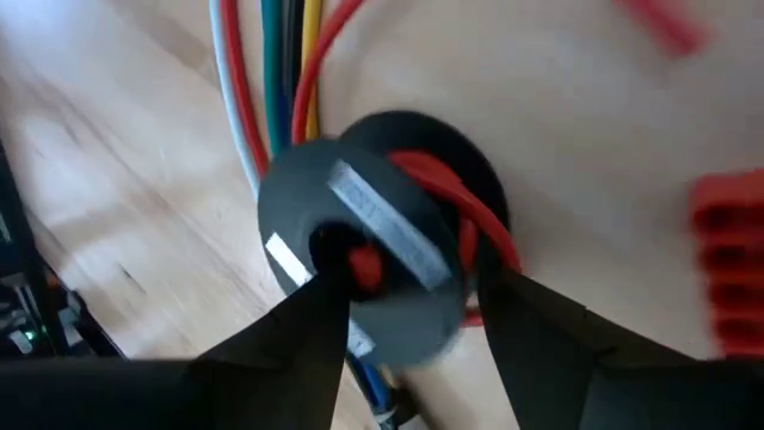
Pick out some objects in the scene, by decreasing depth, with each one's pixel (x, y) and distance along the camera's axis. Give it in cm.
- black electronic device: [39, 317]; 55.0 cm
- black wire: [355, 368]; 15.4 cm
- white wire: [235, 123]; 15.3 cm
- red wire: [238, 75]; 14.4 cm
- black wire: [291, 54]; 12.5 cm
- green wire: [271, 36]; 12.5 cm
- yellow wire: [307, 32]; 11.8 cm
- red wire: [429, 172]; 9.8 cm
- red plastic rack: [727, 210]; 7.5 cm

